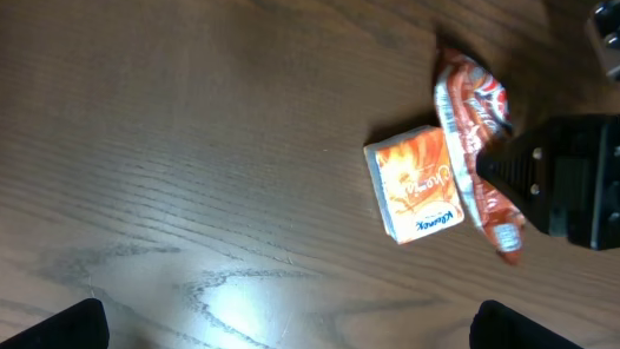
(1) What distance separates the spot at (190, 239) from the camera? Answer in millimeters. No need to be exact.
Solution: 279 millimetres.
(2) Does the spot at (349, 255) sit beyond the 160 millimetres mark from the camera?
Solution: Yep.
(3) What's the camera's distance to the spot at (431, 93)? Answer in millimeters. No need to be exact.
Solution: 289 millimetres.
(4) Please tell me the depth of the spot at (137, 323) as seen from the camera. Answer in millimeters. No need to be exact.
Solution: 284 millimetres.
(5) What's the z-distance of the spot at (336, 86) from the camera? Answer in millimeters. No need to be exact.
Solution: 276 millimetres.
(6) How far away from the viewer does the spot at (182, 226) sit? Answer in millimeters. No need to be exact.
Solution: 277 millimetres.
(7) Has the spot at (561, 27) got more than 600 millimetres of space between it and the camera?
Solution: Nope.
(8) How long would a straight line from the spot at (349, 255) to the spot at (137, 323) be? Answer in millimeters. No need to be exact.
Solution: 173 millimetres.
